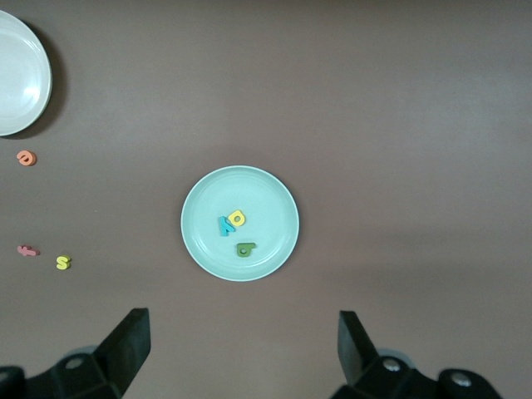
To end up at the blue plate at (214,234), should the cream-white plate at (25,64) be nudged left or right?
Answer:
right
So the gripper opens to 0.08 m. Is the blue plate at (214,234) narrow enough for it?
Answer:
no
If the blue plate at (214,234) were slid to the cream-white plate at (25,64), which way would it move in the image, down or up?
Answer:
up
